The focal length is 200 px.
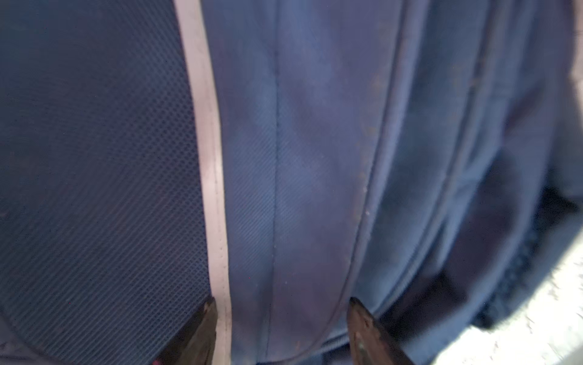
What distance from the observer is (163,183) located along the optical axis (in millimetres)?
80

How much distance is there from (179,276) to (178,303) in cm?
1.2

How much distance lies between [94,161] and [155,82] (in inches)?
1.45

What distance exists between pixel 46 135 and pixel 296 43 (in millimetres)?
95

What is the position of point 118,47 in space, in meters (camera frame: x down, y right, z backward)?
(-0.046, -0.056, -0.069)

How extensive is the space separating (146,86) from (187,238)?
0.056 m

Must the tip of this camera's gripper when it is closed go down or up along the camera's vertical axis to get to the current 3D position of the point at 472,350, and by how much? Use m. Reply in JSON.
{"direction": "down", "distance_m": 0.058}

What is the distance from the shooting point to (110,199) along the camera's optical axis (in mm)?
80

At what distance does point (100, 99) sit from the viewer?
2.88 inches

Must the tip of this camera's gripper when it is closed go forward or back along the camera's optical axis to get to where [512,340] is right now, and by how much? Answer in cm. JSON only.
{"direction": "forward", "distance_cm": 4.9}

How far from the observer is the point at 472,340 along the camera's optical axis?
147 millimetres

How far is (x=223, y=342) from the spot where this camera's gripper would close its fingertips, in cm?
3.4

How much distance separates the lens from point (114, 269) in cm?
8.4

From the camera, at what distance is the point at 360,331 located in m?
0.077

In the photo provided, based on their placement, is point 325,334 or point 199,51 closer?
point 199,51

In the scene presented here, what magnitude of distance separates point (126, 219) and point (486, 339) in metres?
0.236

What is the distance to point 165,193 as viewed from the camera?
8.1cm

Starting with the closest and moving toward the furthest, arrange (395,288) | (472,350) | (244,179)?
1. (244,179)
2. (395,288)
3. (472,350)

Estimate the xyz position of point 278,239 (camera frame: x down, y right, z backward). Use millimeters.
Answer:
(22, -2, -96)

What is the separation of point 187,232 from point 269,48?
0.234 feet

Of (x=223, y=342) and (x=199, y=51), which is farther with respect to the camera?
(x=223, y=342)

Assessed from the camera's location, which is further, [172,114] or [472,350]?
[472,350]

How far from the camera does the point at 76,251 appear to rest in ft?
0.265

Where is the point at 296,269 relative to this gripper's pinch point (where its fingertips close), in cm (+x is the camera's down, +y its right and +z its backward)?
(-1.5, 0.7, -0.6)

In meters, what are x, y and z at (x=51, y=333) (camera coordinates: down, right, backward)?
(0.053, -0.094, -0.082)

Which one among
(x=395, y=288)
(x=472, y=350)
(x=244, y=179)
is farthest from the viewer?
(x=472, y=350)

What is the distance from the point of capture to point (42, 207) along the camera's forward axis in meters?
0.078
